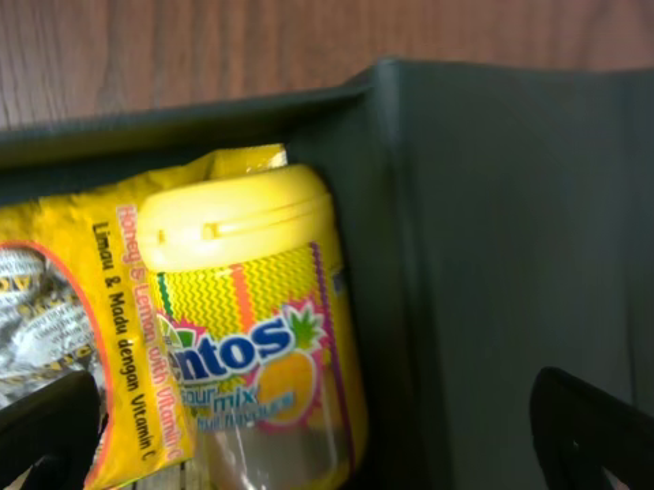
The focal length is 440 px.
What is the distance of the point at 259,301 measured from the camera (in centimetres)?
11.2

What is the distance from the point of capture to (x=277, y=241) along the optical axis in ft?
0.372

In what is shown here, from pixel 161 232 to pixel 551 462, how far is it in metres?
0.100

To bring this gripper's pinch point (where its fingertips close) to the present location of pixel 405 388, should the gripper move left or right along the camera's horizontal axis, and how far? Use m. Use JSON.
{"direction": "right", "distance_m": 0.025}

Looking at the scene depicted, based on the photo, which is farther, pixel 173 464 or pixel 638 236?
pixel 638 236

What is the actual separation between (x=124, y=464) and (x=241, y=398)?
55 millimetres

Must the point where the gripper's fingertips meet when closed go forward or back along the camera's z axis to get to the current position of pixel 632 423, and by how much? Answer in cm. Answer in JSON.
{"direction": "back", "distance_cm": 2.4}

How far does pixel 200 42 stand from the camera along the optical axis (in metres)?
0.160

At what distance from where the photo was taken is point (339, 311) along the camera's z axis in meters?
0.126

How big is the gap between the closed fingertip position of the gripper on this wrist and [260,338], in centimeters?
2.5

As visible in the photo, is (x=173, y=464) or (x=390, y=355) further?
(x=173, y=464)

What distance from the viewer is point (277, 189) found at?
0.115 metres

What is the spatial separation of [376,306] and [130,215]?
80 millimetres

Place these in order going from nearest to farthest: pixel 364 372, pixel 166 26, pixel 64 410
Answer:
pixel 64 410
pixel 364 372
pixel 166 26

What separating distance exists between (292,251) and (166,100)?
0.085 meters

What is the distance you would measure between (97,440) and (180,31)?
13.6 centimetres

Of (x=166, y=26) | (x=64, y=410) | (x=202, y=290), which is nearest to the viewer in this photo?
(x=64, y=410)

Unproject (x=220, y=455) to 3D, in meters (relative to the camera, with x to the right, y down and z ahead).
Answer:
(-0.030, 0.059, 0.123)

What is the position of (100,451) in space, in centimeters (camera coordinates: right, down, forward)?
(-7.0, 6.3, 13.2)

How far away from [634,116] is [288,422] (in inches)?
9.05

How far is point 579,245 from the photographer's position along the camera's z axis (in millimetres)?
226

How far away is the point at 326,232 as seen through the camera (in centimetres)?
12.3

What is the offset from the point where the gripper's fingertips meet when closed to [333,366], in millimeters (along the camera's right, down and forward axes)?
(6, 0, 29)

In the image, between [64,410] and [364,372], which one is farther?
[364,372]

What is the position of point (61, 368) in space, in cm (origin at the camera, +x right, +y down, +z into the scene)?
(-7.9, 3.7, 12.7)

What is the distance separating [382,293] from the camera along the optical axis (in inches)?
4.59

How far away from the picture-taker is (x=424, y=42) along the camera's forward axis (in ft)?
0.618
